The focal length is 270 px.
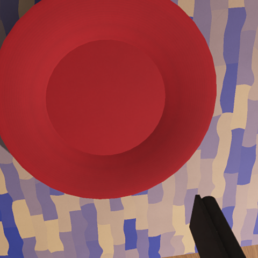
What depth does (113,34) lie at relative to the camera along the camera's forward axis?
19.7 centimetres

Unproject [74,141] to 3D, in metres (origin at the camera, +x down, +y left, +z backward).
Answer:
(0.010, 0.046, -0.226)

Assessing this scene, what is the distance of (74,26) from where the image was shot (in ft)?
0.61

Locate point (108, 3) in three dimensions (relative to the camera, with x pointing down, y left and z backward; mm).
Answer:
(-85, 14, -182)

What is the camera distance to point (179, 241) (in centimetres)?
29.6

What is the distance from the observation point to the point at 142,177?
0.786ft

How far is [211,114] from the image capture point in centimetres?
22.3

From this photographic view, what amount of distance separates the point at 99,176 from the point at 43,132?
0.06m

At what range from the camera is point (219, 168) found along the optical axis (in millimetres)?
267

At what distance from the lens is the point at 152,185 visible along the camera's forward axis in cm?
24.1

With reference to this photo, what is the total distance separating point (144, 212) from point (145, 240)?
37mm

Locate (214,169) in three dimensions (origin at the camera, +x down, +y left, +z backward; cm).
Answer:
(3.9, -8.2, -26.6)

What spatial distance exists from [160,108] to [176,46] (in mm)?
51

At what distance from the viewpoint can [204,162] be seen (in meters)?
0.26

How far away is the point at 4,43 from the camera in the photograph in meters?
0.18

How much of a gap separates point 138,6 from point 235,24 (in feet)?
0.27
